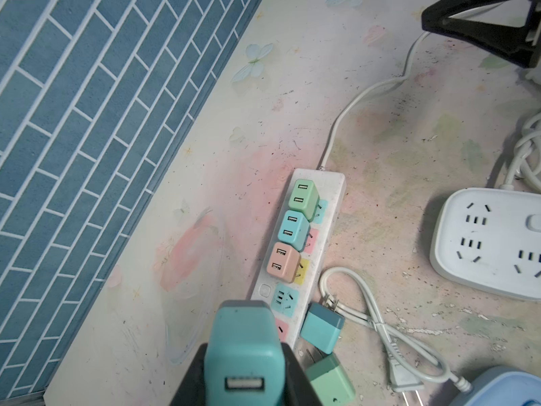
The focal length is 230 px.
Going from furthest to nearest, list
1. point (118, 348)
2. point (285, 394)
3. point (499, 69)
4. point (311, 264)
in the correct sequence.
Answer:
point (118, 348) → point (499, 69) → point (311, 264) → point (285, 394)

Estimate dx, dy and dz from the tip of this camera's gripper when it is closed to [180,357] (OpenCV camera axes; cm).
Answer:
(-14.8, 19.7, 27.8)

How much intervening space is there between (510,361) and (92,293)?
2.483 feet

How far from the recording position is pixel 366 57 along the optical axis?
450 mm

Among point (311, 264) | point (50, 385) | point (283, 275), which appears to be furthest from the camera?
point (50, 385)

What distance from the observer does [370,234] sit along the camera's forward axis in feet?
1.092

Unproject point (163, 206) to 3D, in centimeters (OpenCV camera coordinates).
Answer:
(-26.1, 1.0, 52.0)

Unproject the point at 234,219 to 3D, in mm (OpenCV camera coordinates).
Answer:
(-72, 32, 430)

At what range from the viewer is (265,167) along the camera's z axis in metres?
0.447

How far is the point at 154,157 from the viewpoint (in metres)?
0.562

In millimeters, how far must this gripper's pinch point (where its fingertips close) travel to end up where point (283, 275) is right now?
192

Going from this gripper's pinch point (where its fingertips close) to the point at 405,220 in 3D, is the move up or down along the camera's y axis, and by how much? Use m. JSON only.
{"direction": "up", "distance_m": 0.035}

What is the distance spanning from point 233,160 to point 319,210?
0.756 ft

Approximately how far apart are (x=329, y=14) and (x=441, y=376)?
0.607 m

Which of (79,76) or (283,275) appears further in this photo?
(79,76)

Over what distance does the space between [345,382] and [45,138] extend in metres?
0.594

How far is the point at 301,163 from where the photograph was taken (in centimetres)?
41.8

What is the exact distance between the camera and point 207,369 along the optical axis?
2.66 inches

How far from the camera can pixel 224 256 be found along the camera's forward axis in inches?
16.10

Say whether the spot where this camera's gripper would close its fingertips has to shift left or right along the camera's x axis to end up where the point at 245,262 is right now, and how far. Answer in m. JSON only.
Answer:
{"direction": "left", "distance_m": 0.034}

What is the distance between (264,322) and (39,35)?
1.769 feet

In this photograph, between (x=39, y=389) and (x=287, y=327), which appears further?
(x=39, y=389)

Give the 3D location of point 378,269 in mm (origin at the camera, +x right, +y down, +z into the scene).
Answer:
(139, 83, 313)

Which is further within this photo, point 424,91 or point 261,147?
point 261,147

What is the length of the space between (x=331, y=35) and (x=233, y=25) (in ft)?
0.976

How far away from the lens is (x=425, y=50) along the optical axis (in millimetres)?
410

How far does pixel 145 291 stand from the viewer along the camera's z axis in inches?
17.69
